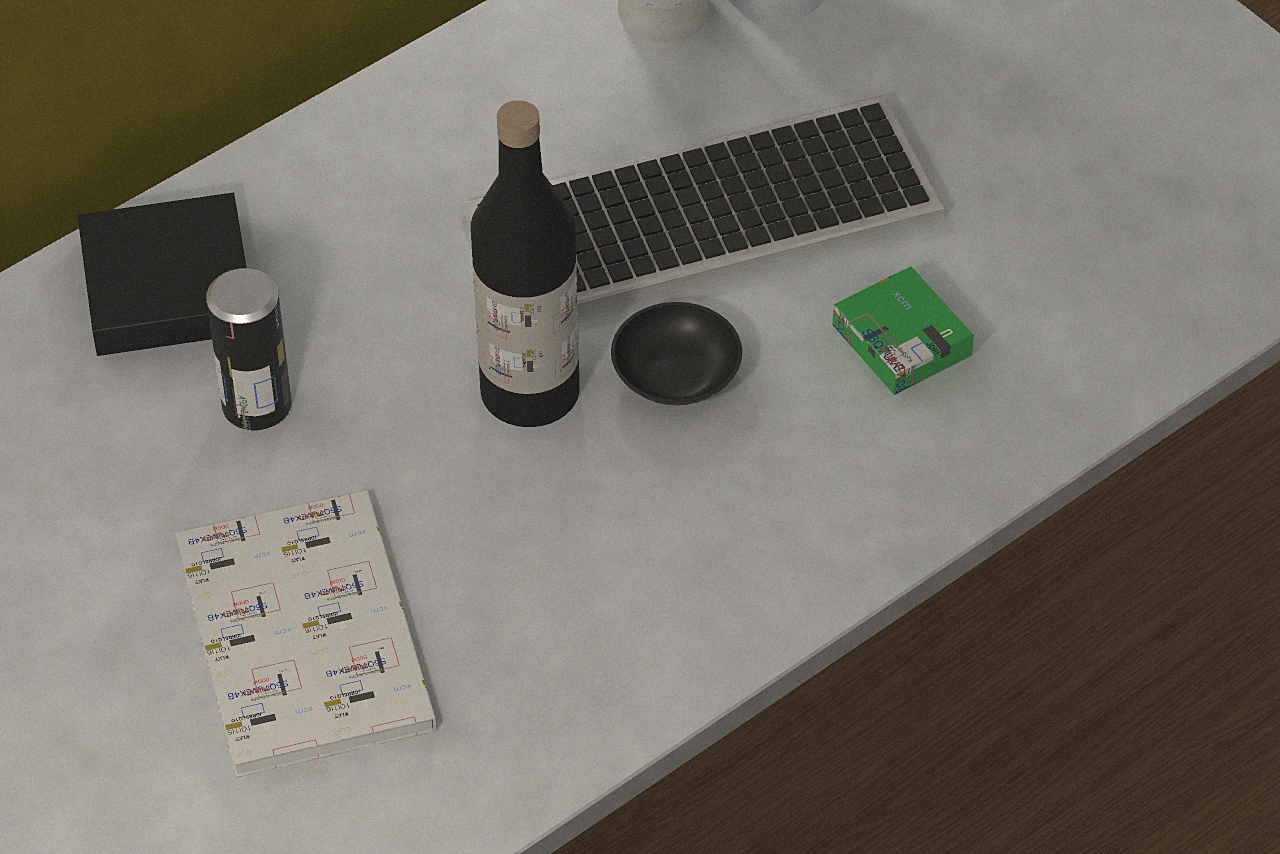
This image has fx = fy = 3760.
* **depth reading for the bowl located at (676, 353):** 2.89 metres
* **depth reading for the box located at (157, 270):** 2.91 metres
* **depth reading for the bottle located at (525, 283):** 2.72 metres
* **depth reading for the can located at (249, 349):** 2.77 metres
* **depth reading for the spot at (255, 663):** 2.69 metres
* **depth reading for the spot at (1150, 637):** 3.69 metres
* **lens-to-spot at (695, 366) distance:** 2.88 metres
